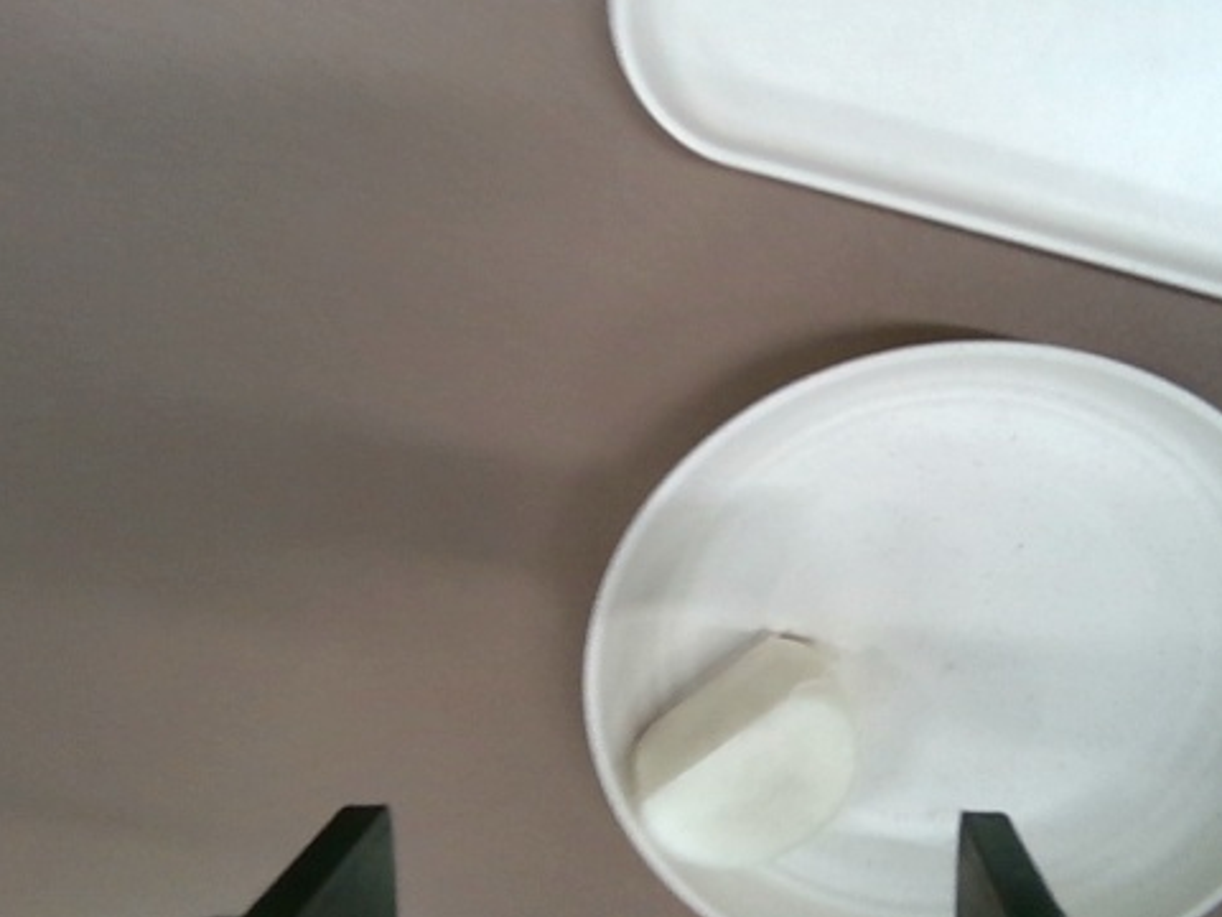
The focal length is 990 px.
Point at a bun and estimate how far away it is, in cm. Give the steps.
Position in the image: (744, 757)
Opposite edges: (656, 837), (846, 688)
Apparent size = √((846 - 656)² + (837 - 688)²) = 241 px
Real size ≈ 6.6 cm
Depth = focal length × real size / apparent size = 990 × 6.6 / 241 = 27.1 cm
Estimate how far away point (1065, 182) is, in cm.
23.1
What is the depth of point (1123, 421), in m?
0.250
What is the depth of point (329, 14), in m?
0.229
